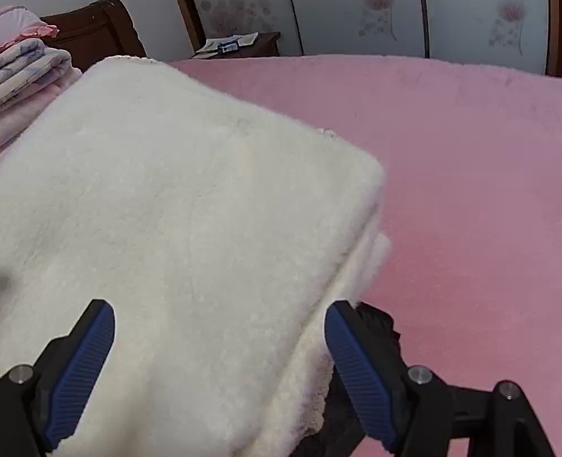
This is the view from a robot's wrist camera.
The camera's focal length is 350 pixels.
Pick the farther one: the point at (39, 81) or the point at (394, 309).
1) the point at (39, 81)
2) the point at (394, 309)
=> 1
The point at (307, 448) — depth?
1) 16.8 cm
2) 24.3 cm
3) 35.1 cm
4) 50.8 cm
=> 2
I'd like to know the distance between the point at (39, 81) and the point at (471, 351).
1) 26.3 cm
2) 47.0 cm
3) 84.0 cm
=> 3
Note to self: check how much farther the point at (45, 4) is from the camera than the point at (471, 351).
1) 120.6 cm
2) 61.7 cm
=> 2
